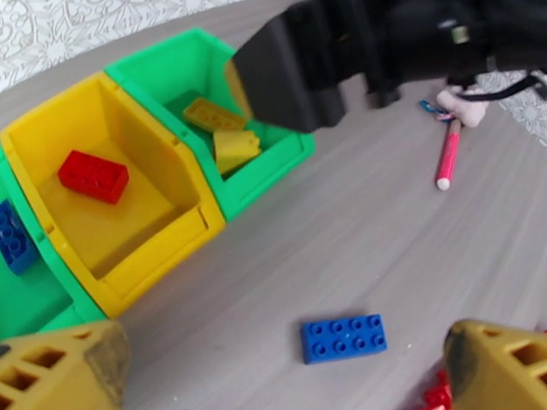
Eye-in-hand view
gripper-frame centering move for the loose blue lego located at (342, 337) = right 0.05 meters and down 0.14 meters
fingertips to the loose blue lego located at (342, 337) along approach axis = 0.11 meters
